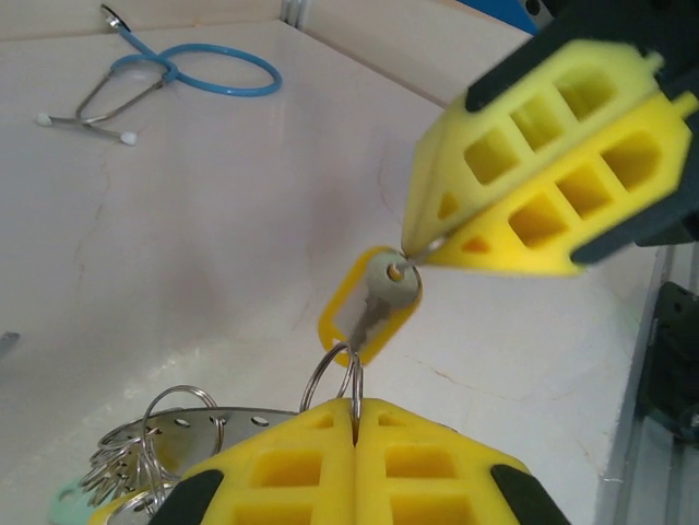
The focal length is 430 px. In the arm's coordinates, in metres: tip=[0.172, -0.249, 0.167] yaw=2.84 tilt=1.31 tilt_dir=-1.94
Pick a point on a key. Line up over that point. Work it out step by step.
Key: at (384, 293)
Going straight down, the gripper lands: below the image
Gap right in the image: about 0.004 m
Gap up in the image: about 0.030 m
Image right, in the arm's axes = (cos(yaw), sin(yaw)) = (cos(2.84), sin(2.84)) = (-0.955, 0.297)
Image up, in the arm's axes = (-sin(yaw), cos(yaw)) = (-0.297, -0.955)
Move = gap right * image right + gap up * image up = 0.004 * (-0.955, 0.297) + 0.030 * (-0.297, -0.955) = (-0.013, -0.027) m
Goal = tip + move = (0.172, -0.249) + (-0.013, -0.027) = (0.159, -0.276) m
Distance to move = sqrt((-0.013)^2 + (-0.027)^2) = 0.030 m
Lined up before the move (within 0.02 m)? 0.030 >= 0.02, so no
